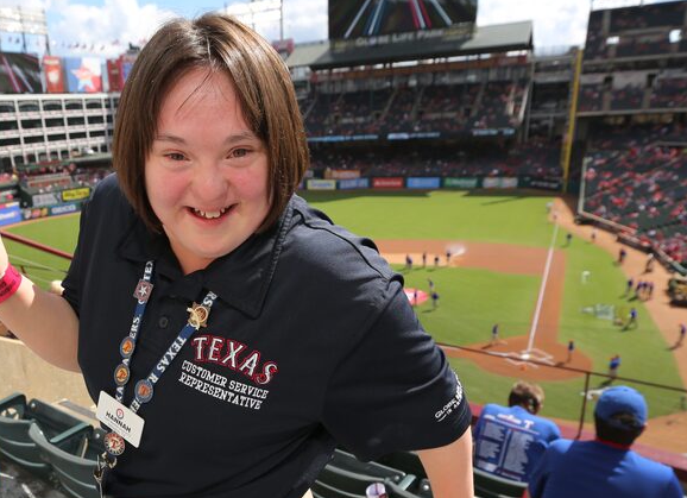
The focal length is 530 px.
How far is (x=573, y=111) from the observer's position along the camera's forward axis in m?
43.0

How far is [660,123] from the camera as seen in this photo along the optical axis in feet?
132

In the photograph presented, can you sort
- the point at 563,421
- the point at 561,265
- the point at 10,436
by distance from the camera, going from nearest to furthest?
the point at 10,436
the point at 563,421
the point at 561,265

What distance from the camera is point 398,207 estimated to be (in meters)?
36.7

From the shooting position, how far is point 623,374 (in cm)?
1283

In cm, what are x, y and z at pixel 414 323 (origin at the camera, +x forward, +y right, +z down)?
(112, 15, 16)

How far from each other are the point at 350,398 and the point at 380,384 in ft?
0.25

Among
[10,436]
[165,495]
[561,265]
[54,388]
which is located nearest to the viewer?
[165,495]

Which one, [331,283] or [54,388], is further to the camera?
[54,388]

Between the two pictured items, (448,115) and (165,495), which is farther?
(448,115)

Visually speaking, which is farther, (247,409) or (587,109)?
(587,109)

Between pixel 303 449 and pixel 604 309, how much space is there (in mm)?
18813

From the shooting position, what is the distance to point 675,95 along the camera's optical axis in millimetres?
39163

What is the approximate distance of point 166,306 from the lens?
1301 millimetres

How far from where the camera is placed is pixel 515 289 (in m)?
20.0

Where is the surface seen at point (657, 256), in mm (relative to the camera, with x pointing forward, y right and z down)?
(23017, 14404, 312)

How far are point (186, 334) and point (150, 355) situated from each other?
138 millimetres

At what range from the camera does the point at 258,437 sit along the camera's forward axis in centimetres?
118

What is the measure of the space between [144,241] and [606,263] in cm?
2436

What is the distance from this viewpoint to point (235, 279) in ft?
3.86

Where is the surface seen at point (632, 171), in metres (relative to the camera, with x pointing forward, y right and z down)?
(34.52, 19.64, -5.25)

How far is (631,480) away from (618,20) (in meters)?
50.1

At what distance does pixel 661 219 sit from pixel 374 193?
22001 mm
